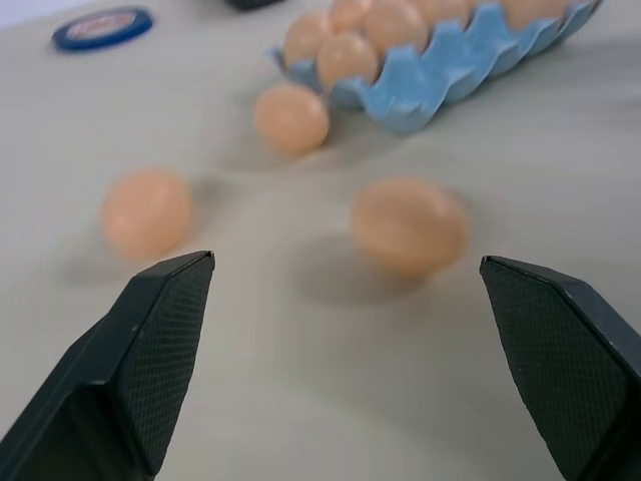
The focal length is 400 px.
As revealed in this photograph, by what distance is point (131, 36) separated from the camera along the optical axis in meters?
0.461

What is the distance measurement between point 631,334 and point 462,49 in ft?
0.825

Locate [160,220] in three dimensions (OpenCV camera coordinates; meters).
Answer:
(-0.076, -0.010, 0.186)

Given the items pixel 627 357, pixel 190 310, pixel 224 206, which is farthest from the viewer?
pixel 224 206

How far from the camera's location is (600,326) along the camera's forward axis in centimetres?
6.5

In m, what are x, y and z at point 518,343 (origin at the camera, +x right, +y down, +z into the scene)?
(0.042, 0.022, 0.084)

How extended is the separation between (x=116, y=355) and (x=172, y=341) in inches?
0.57

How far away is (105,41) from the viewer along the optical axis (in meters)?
0.449

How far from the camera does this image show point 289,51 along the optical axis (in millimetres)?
281

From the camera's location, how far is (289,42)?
28.0 cm

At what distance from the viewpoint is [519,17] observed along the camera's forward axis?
284mm

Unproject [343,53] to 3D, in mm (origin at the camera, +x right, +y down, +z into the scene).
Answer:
(14, -120, 250)

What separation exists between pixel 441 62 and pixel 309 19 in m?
0.097

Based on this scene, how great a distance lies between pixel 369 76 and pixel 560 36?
174 mm

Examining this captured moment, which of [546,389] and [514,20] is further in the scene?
[514,20]

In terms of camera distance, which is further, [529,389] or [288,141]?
[288,141]

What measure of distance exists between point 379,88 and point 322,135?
0.048m

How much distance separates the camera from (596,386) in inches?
2.47

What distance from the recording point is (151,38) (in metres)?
0.467

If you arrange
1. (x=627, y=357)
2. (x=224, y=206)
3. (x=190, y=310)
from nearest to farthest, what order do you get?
(x=627, y=357) < (x=190, y=310) < (x=224, y=206)

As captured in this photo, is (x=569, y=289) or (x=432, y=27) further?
(x=432, y=27)

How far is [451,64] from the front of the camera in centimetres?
26.0
